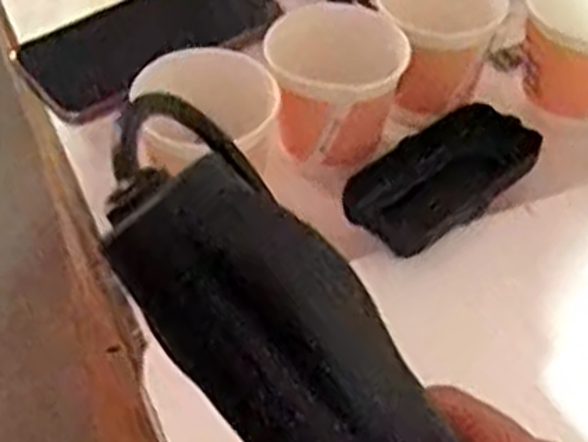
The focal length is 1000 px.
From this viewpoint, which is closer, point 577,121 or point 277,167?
point 277,167

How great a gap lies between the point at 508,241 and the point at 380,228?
0.066 metres

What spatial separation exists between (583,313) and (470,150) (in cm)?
10.2

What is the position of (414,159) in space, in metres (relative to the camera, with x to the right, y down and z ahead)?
(0.063, -0.032, 0.518)

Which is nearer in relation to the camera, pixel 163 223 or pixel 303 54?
pixel 163 223

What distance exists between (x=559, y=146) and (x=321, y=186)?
0.446ft

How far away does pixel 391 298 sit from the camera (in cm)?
46.5

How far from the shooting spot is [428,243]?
0.491 meters

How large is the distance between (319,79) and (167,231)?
1.015ft

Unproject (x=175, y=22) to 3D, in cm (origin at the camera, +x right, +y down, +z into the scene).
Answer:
(-7.8, -13.1, 65.2)

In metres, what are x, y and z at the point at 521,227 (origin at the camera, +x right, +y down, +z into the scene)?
(0.114, 0.003, 0.504)

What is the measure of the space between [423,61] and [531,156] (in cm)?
7.4

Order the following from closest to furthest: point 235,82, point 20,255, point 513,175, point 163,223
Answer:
1. point 163,223
2. point 235,82
3. point 513,175
4. point 20,255

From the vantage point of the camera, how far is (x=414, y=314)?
0.459 m

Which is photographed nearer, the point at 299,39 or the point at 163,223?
the point at 163,223

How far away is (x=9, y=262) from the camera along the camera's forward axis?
1.256m

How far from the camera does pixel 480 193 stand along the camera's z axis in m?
0.510

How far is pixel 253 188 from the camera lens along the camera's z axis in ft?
0.702

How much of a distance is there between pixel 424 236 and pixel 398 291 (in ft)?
0.123

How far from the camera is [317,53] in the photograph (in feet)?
1.671

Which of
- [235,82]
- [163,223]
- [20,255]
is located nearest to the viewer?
[163,223]

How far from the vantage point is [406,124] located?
0.538m

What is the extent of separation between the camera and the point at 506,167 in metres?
0.515
